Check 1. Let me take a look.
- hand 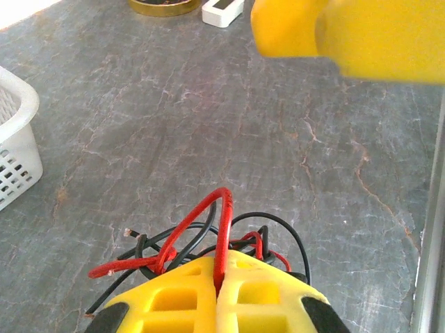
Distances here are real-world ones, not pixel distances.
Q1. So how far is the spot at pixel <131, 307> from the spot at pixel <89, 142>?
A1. I get 32.0 centimetres.

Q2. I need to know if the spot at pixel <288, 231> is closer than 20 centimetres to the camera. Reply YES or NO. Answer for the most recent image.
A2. NO

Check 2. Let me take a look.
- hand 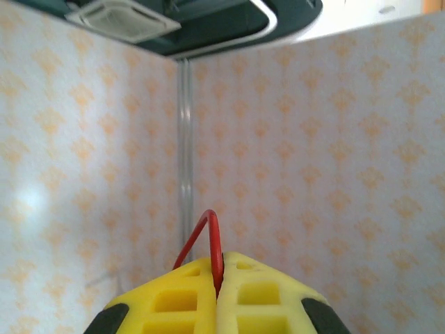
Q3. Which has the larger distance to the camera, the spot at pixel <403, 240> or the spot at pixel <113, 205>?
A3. The spot at pixel <113, 205> is more distant.

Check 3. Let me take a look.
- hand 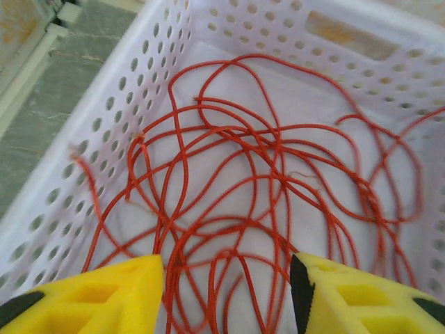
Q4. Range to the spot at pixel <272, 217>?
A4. About 19.3 centimetres from the camera.

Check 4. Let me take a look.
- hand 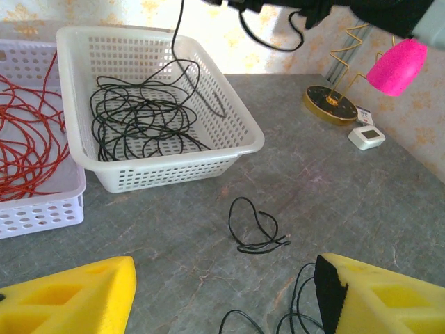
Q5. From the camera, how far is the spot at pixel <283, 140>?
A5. The camera is 59.9 centimetres from the spot at pixel <283, 140>.

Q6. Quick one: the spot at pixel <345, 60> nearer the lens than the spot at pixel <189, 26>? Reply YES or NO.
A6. NO

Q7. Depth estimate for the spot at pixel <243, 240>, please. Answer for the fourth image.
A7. 40.8 centimetres, roughly.

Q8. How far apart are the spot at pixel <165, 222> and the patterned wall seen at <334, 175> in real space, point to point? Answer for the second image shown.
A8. It comes to 52.8 centimetres.

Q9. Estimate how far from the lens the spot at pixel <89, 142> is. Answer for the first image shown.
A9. Roughly 34.0 centimetres.

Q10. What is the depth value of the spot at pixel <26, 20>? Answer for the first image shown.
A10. 50.2 centimetres.

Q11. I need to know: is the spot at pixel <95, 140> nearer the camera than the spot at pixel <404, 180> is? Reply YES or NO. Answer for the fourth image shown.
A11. YES

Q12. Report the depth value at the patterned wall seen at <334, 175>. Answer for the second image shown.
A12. The depth is 68.3 centimetres.

